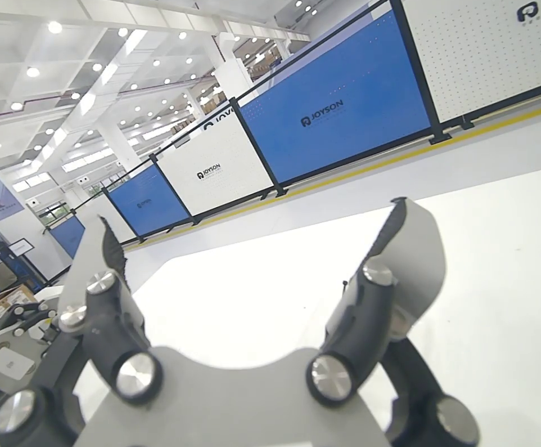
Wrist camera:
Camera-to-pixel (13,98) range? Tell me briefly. Approximately 5.30m.
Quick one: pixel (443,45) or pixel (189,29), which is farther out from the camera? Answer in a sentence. It would be pixel (189,29).
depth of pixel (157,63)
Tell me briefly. 6.63m, roughly.
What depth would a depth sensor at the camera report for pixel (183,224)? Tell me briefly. Maybe 3.50m.
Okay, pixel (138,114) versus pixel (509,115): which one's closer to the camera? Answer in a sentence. It's pixel (509,115).
